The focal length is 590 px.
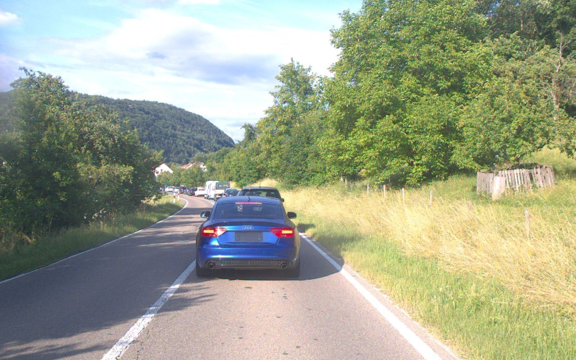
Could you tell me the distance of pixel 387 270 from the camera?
33.5ft

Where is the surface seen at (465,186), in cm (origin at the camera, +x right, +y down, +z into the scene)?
(837, 28, 2778)

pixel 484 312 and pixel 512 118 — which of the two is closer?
pixel 484 312

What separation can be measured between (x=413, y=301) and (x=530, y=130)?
16101mm

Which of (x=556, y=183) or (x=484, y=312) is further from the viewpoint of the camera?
(x=556, y=183)

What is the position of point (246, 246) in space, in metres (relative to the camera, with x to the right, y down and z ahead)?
(-0.65, 1.01, 9.38)

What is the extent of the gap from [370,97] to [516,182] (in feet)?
30.5

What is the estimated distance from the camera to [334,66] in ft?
119

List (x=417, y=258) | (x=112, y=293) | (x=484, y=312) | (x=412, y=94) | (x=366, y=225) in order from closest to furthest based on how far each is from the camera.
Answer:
(x=484, y=312) → (x=112, y=293) → (x=417, y=258) → (x=366, y=225) → (x=412, y=94)

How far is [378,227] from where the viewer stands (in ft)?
60.0

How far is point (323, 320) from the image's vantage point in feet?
23.0

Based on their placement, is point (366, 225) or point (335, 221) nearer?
point (366, 225)

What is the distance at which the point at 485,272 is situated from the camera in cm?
899

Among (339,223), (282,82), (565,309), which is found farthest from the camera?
(282,82)

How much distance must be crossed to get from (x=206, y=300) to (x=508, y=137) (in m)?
17.6

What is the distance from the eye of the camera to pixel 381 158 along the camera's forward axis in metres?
30.5

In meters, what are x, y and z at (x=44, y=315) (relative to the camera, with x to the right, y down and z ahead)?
(-2.93, 1.55, 7.05)

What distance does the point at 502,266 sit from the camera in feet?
29.9

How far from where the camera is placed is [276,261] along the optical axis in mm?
9446

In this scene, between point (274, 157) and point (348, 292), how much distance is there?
58937 millimetres

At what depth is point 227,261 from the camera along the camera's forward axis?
9.32 meters

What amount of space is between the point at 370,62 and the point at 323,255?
19090 mm

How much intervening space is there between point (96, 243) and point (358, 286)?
916cm
